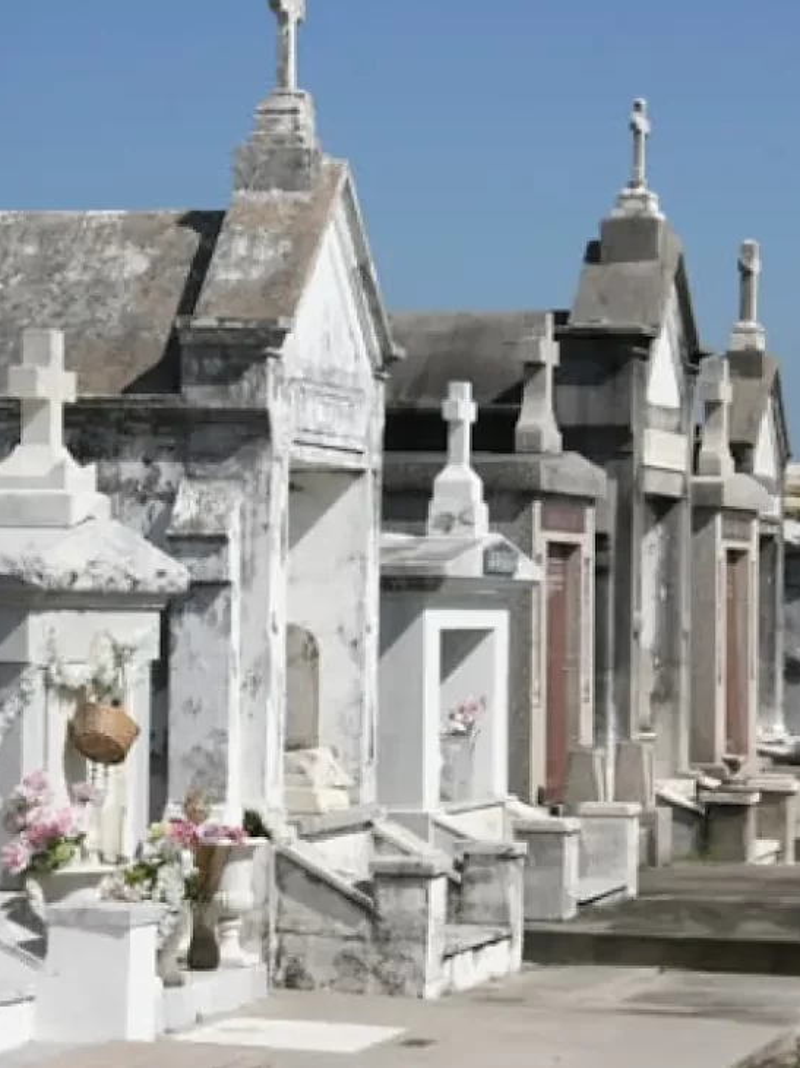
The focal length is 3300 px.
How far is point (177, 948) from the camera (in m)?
14.49
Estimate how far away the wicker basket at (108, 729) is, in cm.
1423.4
